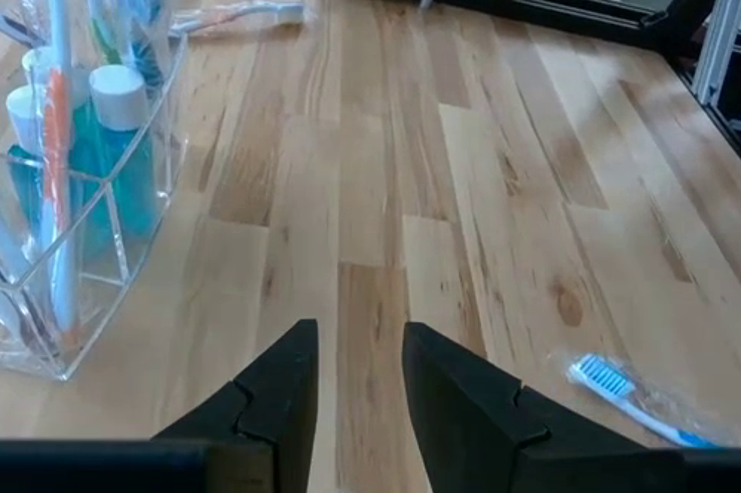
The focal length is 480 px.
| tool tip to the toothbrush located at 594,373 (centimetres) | 22 |
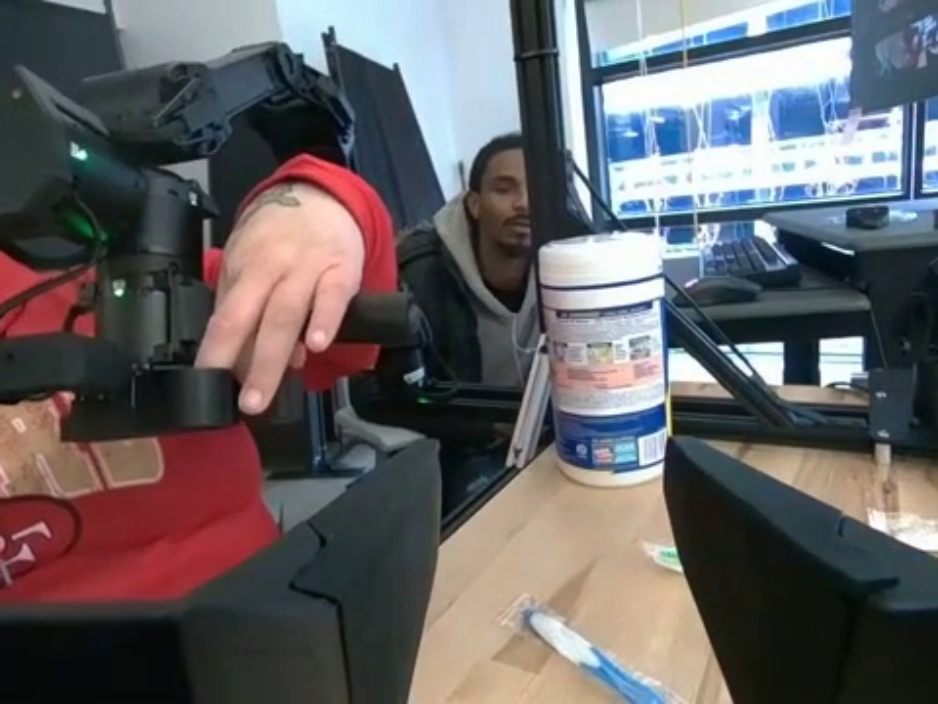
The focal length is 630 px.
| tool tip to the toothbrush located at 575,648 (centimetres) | 29 |
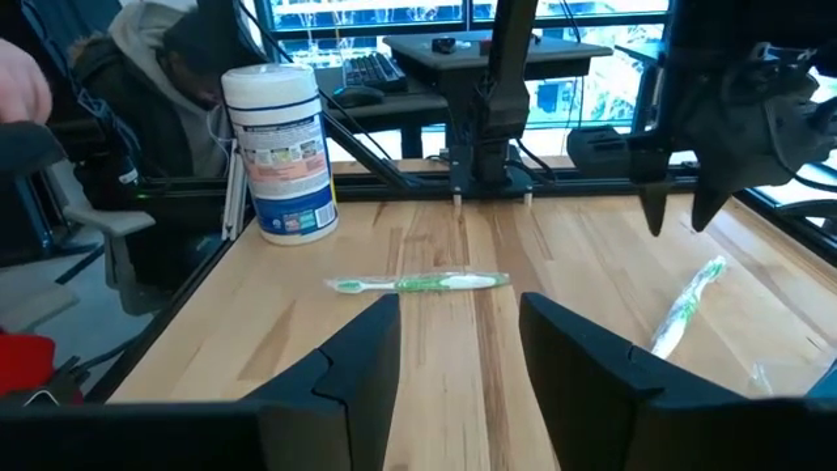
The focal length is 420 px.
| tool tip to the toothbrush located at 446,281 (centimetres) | 36 |
